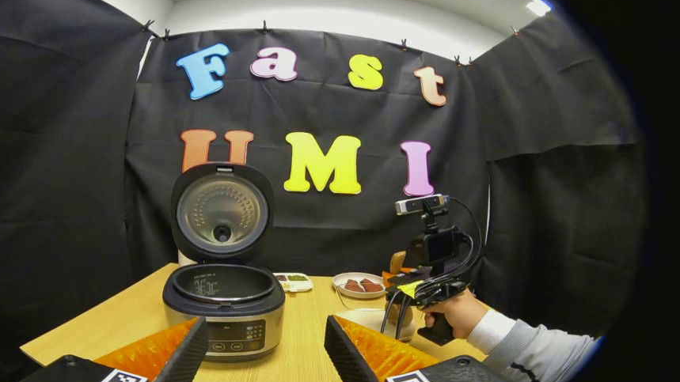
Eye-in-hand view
How far do you reckon the small dish at pixel x=358, y=285 is from the rice cooker at pixel x=223, y=312?
(A) 1.105 m
(B) 0.541 m

(B) 0.541 m

Estimate how far from the lens the small dish at pixel x=358, y=285 is.
(A) 0.766 m
(B) 0.510 m

(A) 0.766 m

Roughly how far is the spot at pixel x=70, y=272 from the spot at pixel x=226, y=262 in the actual scene?
(A) 0.717 m
(B) 0.179 m
(C) 0.358 m

(A) 0.717 m

From the camera's point of view, is the spot at pixel x=343, y=88 or the rice cooker at pixel x=223, y=312 farther away?
(A) the spot at pixel x=343, y=88
(B) the rice cooker at pixel x=223, y=312

(A) the spot at pixel x=343, y=88

Find which of the spot at pixel x=70, y=272 and the spot at pixel x=133, y=89 lies farther from the camera.
(A) the spot at pixel x=70, y=272
(B) the spot at pixel x=133, y=89

(B) the spot at pixel x=133, y=89

